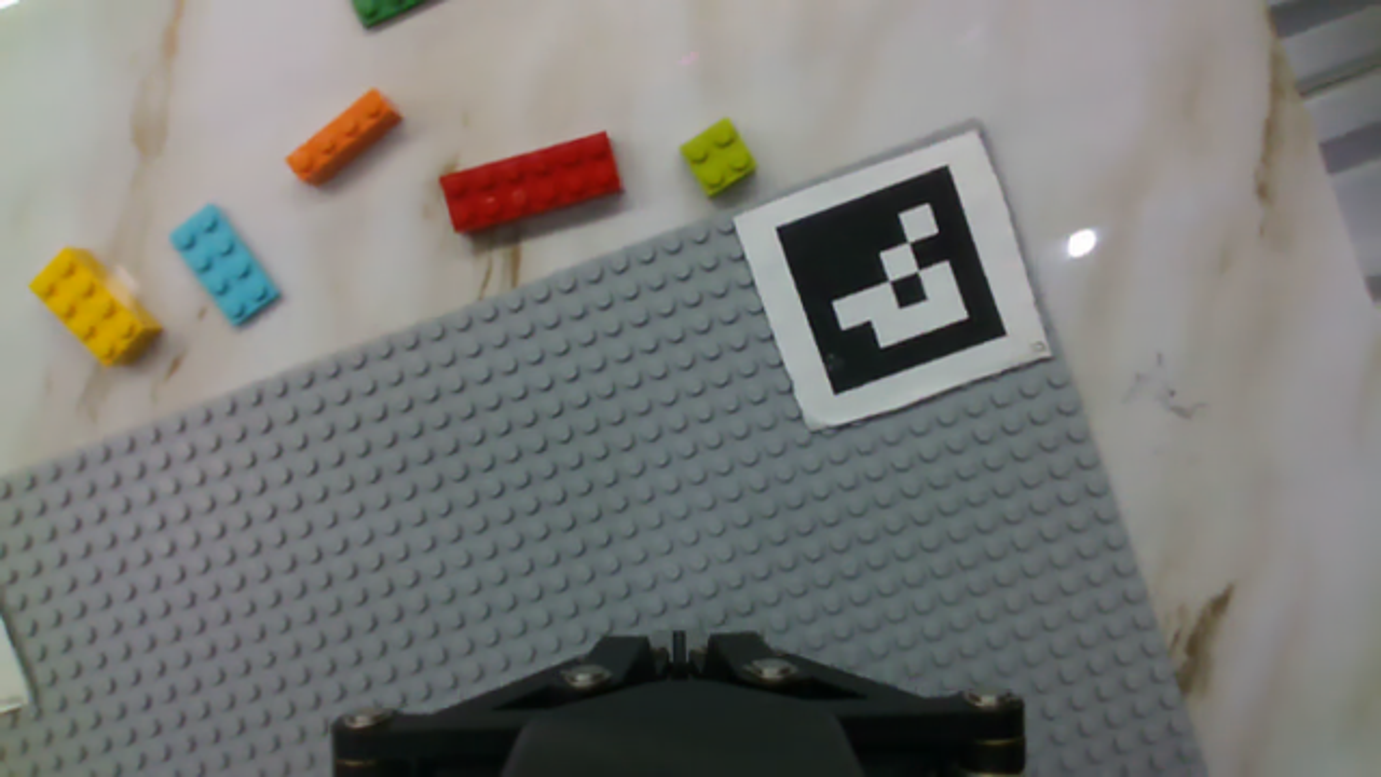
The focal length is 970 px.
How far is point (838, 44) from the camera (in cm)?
27.1
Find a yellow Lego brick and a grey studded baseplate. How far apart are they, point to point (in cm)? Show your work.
Yellow Lego brick: pixel (89, 301), depth ≈ 27.4 cm
Grey studded baseplate: pixel (534, 478), depth ≈ 27.9 cm
Gap in the image plane ≈ 13.3 cm
Depth gap = 27.9 − 27.4 = 0.5 cm
Straight-line distance = √(gap in the image plane² + depth gap²) = √(13.3² + 0.5²) = 13.3 cm
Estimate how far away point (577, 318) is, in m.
0.28
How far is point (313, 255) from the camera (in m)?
0.28
